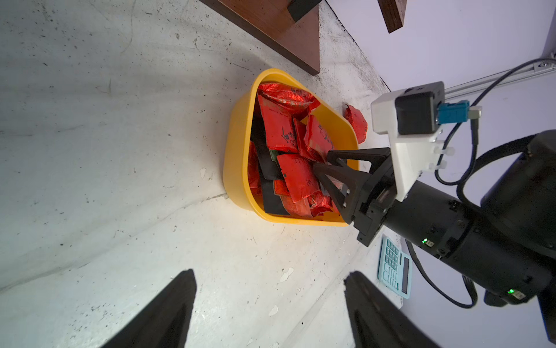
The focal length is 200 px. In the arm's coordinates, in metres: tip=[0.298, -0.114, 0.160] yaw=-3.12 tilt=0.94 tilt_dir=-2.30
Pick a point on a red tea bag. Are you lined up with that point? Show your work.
Red tea bag: at (302, 183)
Going straight down, the gripper lands at: (176, 243)
Gap right in the picture ≈ 0.113 m
Gap up in the picture ≈ 0.059 m
Picture right, in the arm's axes = (cos(yaw), sin(yaw)) = (cos(-3.12), sin(-3.12)) = (-1.000, -0.022)
Picture up, in the arm's axes = (-sin(yaw), cos(yaw)) = (0.022, -1.000)
Move = gap right × picture right + gap up × picture up = 0.113 × (-1.000, -0.022) + 0.059 × (0.022, -1.000) = (-0.112, -0.061) m
Goal = tip + move = (0.298, -0.114) + (-0.112, -0.061) = (0.186, -0.175) m
Length of the move = √((-0.112)² + (-0.061)²) = 0.128 m
Lined up (within 0.02 m)? 0.128 ≥ 0.02, so no
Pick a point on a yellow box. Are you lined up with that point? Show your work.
Yellow box: at (338, 128)
Going straight down, the gripper lands at: (176, 243)
Gap right in the picture ≈ 0.240 m
Gap up in the picture ≈ 0.159 m
Picture right, in the arm's axes = (cos(yaw), sin(yaw)) = (cos(-3.12), sin(-3.12)) = (-1.000, -0.022)
Picture up, in the arm's axes = (-sin(yaw), cos(yaw)) = (0.022, -1.000)
Move = gap right × picture right + gap up × picture up = 0.240 × (-1.000, -0.022) + 0.159 × (0.022, -1.000) = (-0.237, -0.164) m
Goal = tip + move = (0.298, -0.114) + (-0.237, -0.164) = (0.061, -0.278) m
Length of the move = √((-0.237)² + (-0.164)²) = 0.288 m
Lined up (within 0.02 m)? 0.288 ≥ 0.02, so no
